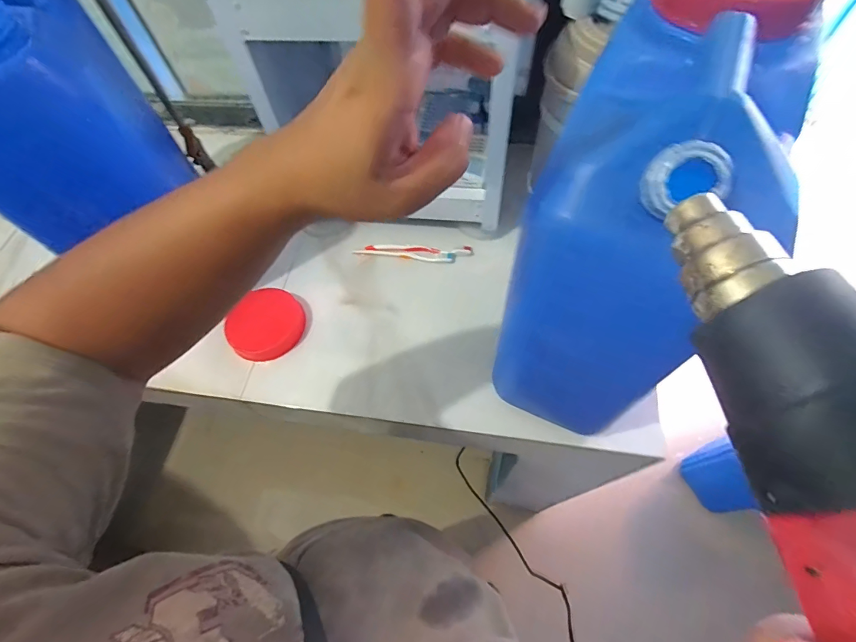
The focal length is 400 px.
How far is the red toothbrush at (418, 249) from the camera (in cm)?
70.4
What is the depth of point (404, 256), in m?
0.690
